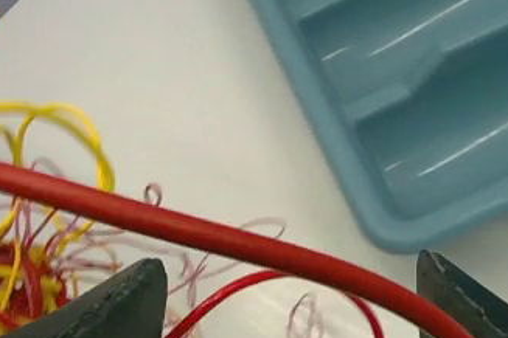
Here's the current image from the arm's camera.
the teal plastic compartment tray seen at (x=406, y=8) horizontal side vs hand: right
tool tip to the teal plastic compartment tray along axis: 14.6 inches
